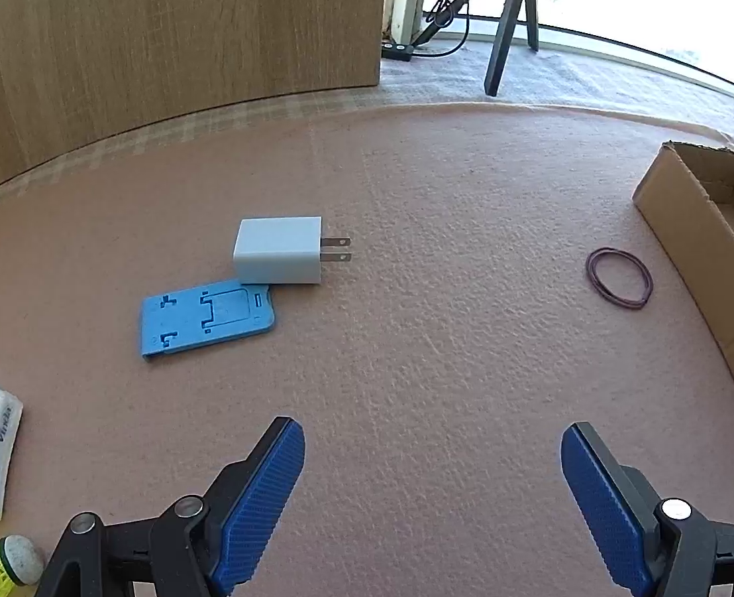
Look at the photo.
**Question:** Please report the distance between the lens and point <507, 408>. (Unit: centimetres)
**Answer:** 18.6

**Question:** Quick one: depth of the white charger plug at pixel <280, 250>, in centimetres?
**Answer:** 20.5

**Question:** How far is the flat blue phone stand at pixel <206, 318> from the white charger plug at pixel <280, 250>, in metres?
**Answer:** 0.053

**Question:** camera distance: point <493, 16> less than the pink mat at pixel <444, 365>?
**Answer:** no

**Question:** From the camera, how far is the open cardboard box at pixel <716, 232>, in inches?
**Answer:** 7.5

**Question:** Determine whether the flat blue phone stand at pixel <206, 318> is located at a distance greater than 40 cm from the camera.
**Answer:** no

